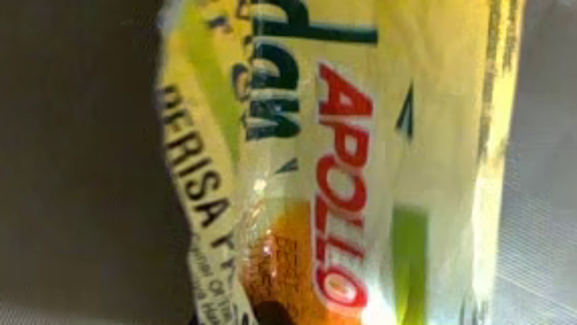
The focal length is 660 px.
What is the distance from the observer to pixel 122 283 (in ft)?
0.32

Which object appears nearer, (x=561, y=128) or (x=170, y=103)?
(x=170, y=103)

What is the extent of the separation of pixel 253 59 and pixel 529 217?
0.165 ft

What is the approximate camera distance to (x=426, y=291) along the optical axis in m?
0.08

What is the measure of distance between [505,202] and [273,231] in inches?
1.47

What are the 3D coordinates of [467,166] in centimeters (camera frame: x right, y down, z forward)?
(2.1, 0.0, 7.9)

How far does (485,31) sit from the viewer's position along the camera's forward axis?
7.6 cm

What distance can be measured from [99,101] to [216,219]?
0.087 ft

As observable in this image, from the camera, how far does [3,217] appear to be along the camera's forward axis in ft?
0.30

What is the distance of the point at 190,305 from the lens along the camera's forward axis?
0.329 feet

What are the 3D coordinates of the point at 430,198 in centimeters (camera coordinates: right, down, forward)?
(1.7, 0.4, 8.0)

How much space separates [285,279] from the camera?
3.31 inches

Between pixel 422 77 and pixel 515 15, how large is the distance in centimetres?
1.4

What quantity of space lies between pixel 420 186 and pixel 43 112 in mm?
51

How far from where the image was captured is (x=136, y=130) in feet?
0.29

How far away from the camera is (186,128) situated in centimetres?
7.2

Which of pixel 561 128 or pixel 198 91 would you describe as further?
pixel 561 128

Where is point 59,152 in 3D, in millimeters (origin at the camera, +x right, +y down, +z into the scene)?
(-32, -1, 90)

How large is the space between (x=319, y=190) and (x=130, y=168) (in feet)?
0.09

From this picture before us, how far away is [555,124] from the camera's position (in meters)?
0.10
